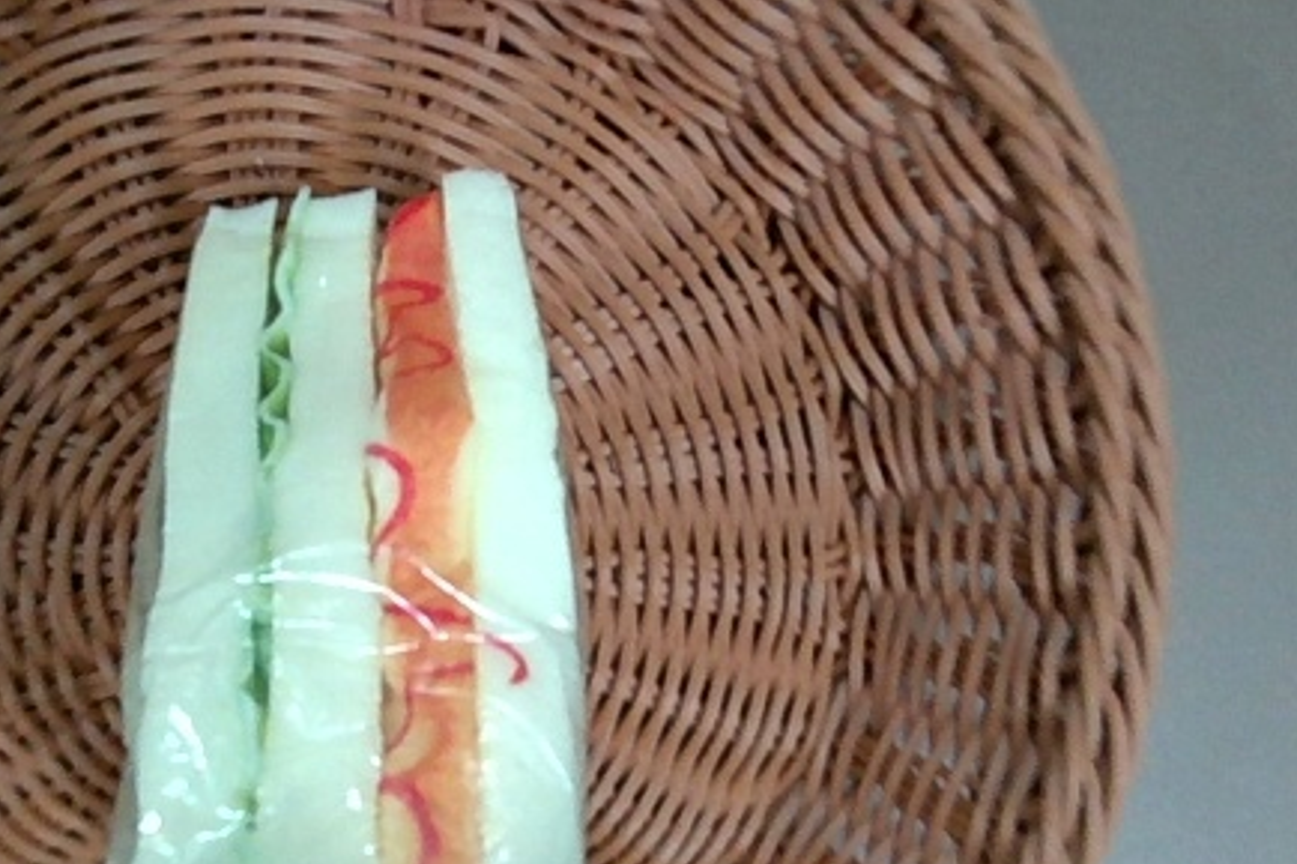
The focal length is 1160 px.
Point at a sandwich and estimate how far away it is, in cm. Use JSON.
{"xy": [360, 623], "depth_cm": 12.1}
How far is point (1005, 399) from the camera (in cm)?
20.4
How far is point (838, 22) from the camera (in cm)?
19.1
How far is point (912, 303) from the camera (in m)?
0.21
